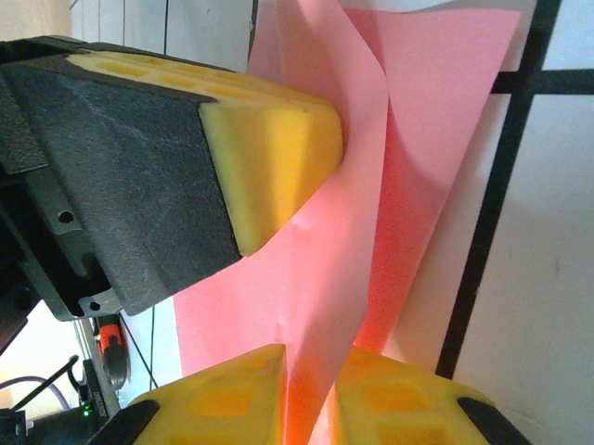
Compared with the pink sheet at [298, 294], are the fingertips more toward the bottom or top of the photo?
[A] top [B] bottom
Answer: [B]
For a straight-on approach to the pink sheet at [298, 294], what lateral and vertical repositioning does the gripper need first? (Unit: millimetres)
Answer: 2 millimeters left, 4 millimeters up
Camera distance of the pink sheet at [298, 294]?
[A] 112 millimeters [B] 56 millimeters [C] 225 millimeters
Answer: [A]
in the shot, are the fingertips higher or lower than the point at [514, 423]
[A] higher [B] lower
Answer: [A]
